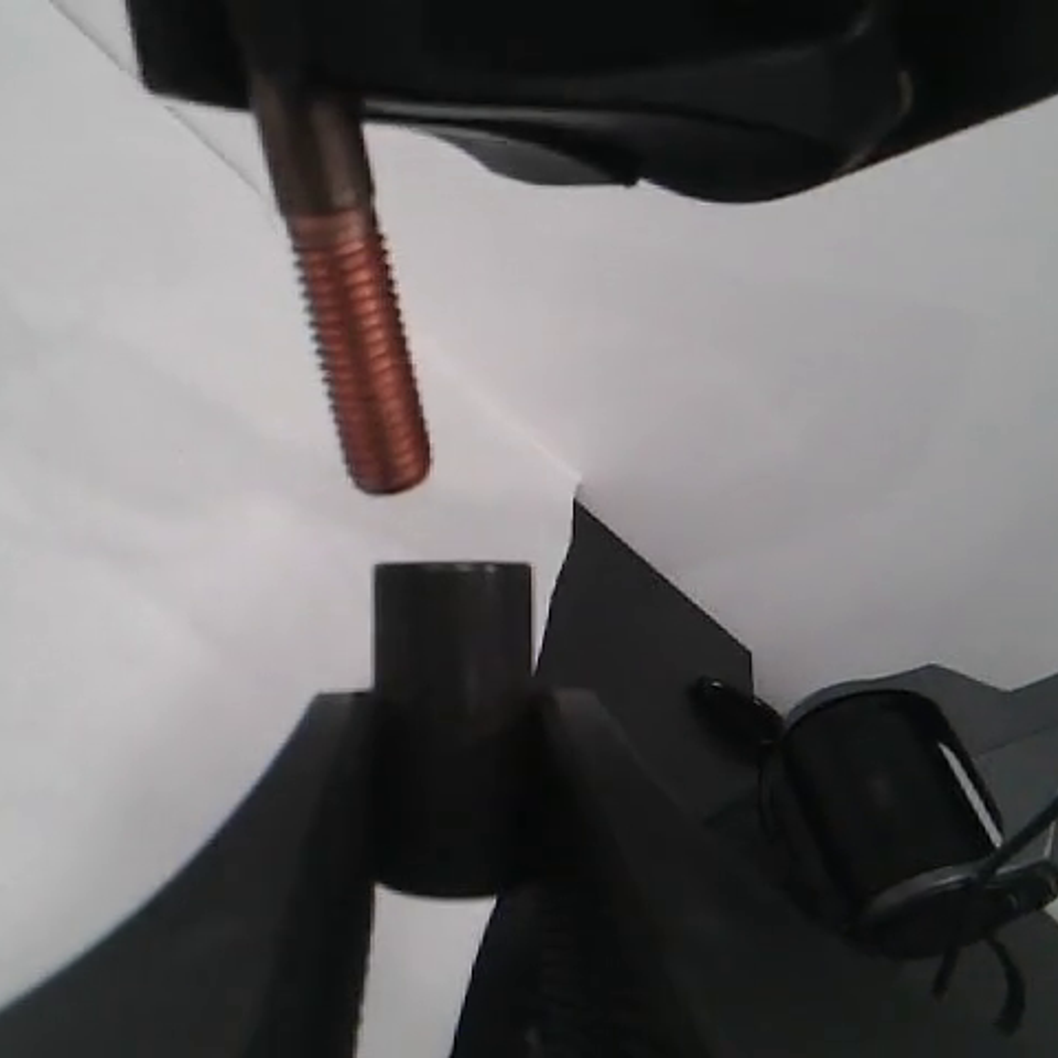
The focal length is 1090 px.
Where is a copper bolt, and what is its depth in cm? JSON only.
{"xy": [360, 331], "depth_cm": 11.8}
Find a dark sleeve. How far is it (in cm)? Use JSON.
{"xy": [448, 640], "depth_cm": 11.3}
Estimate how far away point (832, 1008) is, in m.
0.06
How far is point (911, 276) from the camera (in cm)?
61.0
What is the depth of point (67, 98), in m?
0.64
